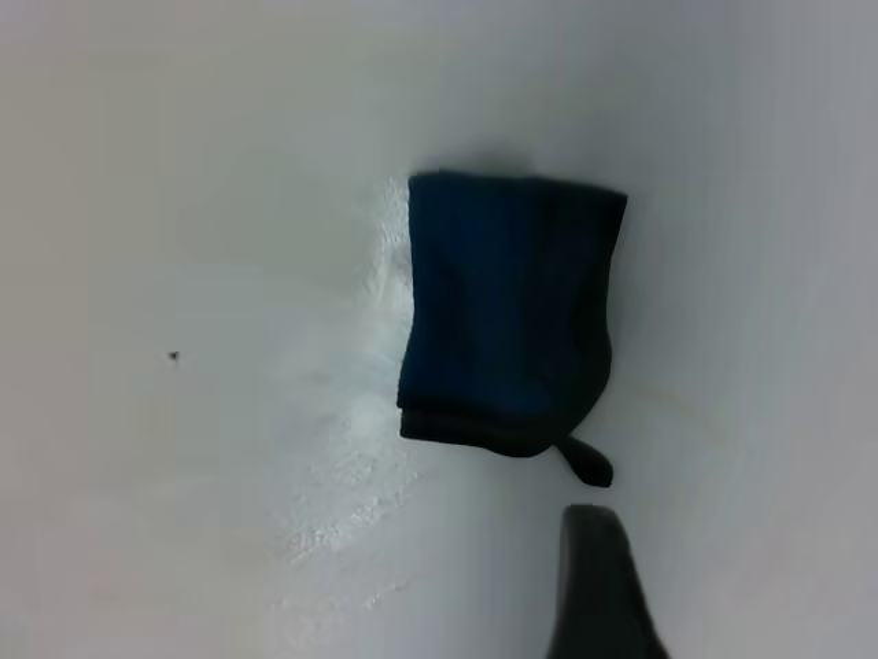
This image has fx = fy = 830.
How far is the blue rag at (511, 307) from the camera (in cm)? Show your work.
Real size ≈ 12.9 cm
Opposite edges: (503, 455), (519, 178)
Size in pixels = √((519 − 503)² + (455 − 178)²) = 277 px
Depth = focal length × real size ÷ size in pixels = 830 × 12.9 ÷ 277 = 38.7 cm
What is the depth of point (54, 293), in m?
0.38
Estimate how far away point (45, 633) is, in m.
0.42
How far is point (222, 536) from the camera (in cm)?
40.7
